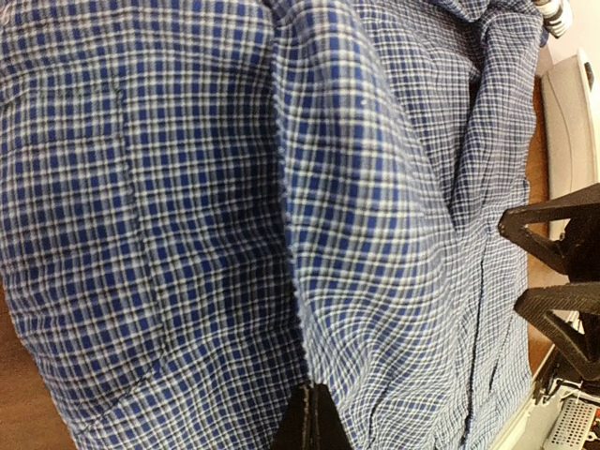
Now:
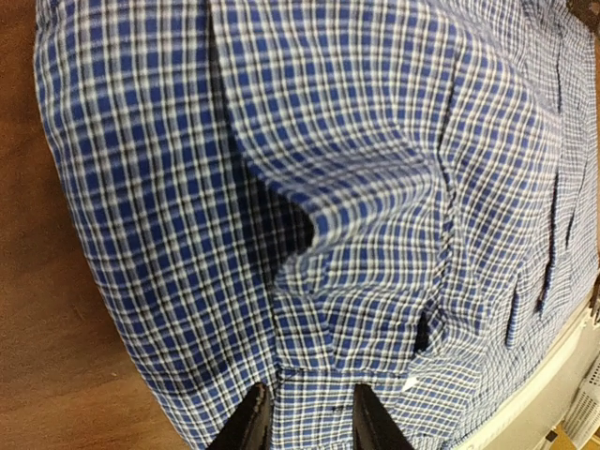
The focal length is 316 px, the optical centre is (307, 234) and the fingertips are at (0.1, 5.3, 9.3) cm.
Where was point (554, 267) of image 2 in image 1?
[473, 418]
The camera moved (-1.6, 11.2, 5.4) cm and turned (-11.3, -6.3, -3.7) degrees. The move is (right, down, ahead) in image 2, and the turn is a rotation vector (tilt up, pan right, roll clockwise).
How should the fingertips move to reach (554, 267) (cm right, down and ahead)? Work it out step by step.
Match in image 1: (473, 418)
Lens distortion: too large to triangulate
Estimated depth ≈ 20.0 cm
Right of the camera ≈ 19.8 cm
Down from the camera ≈ 2.7 cm
Offset = (right, down, depth) − fingertips = (19.8, 2.7, 20.0) − (0.1, 5.3, 9.3) = (19.7, -2.6, 10.7) cm
Between the fingers? no
